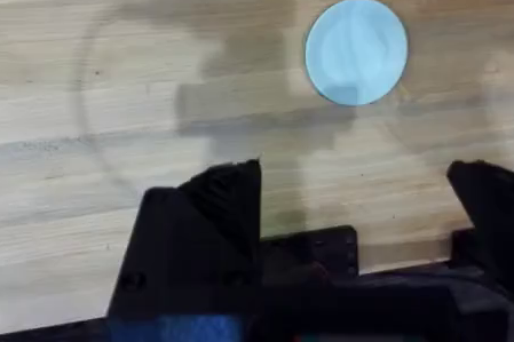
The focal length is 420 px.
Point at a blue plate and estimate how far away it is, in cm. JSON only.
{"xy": [357, 37], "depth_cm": 45.4}
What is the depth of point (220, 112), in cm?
46.0
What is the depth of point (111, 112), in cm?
44.5
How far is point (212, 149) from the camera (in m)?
0.468
